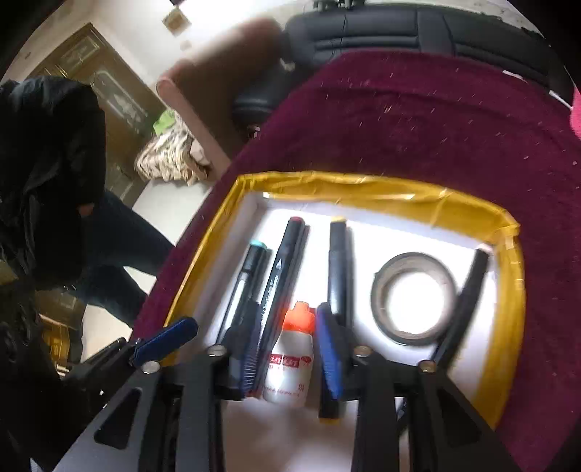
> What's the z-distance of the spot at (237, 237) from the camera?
~0.20 m
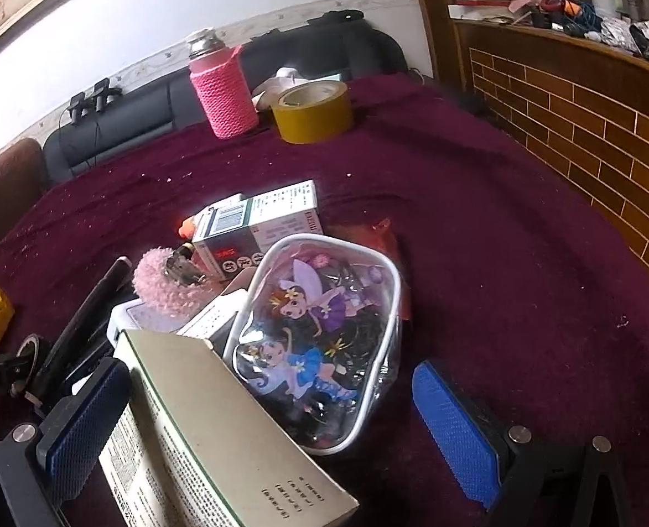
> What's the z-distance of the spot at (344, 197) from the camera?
~0.30 m
